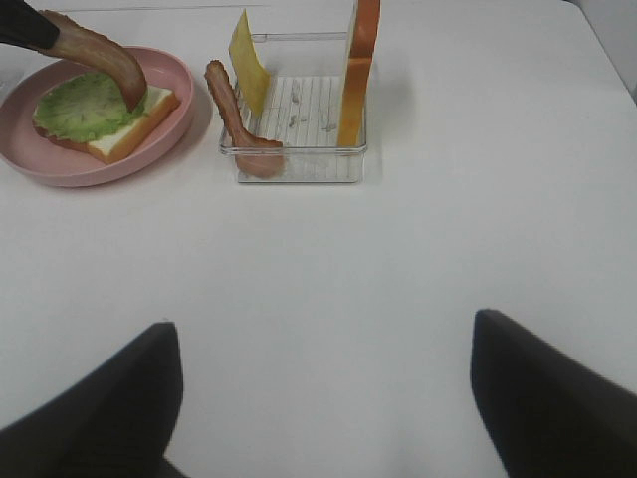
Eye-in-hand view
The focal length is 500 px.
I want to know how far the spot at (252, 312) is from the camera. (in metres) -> 0.387
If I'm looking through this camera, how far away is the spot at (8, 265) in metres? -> 0.429
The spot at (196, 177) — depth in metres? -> 0.486
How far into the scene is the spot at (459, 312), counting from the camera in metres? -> 0.377
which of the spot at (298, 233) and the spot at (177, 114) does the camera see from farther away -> spot at (177, 114)
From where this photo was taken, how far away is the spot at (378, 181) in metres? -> 0.468
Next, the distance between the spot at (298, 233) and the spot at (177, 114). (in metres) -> 0.209
